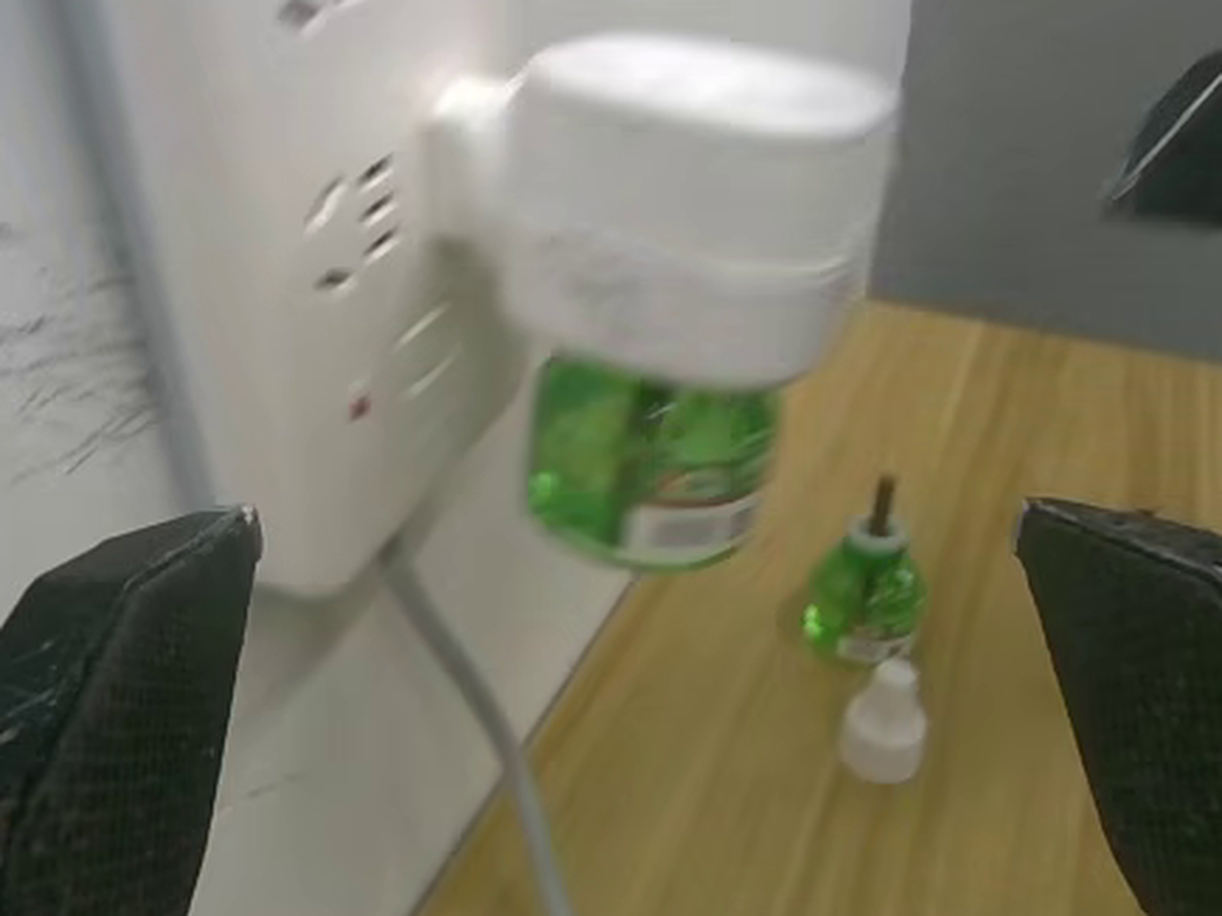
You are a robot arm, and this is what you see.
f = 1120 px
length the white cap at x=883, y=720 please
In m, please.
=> 0.040 m end to end.
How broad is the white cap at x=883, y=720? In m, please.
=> Somewhere near 0.026 m.
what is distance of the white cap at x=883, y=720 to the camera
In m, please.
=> I'd estimate 0.366 m.
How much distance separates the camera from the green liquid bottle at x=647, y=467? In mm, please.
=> The depth is 187 mm.
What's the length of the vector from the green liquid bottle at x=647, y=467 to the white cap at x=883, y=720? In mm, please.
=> 222 mm
